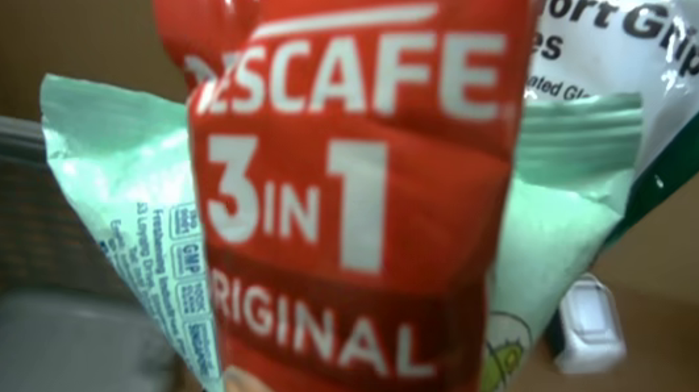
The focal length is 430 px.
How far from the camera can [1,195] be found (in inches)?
15.04

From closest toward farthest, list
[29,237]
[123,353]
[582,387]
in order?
1. [29,237]
2. [123,353]
3. [582,387]

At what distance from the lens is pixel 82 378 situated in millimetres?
455

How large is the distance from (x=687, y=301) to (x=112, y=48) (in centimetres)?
101.3

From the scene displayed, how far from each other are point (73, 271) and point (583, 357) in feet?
2.20

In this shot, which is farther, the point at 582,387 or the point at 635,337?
the point at 635,337

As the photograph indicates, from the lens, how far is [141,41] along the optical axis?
0.51 meters

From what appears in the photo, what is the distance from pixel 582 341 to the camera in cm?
60.6

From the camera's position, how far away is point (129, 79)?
1.826ft

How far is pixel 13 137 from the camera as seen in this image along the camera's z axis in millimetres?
336

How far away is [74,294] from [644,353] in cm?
83.5

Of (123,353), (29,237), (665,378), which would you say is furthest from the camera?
(665,378)

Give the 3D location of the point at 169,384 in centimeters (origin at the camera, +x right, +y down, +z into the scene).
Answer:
(-20.0, 20.9, 47.6)

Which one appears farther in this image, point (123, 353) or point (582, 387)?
point (582, 387)

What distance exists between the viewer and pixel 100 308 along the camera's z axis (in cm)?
50.4

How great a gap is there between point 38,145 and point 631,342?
842mm

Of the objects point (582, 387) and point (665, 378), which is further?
point (665, 378)

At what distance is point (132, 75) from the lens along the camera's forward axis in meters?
0.55

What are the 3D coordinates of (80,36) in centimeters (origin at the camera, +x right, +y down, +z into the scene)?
(-32.9, -19.6, 51.8)

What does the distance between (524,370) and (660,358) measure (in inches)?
10.18

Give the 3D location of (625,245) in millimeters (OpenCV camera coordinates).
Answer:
(440, 78, 673)

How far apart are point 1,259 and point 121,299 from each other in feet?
0.41

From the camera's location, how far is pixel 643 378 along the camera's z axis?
0.66 metres
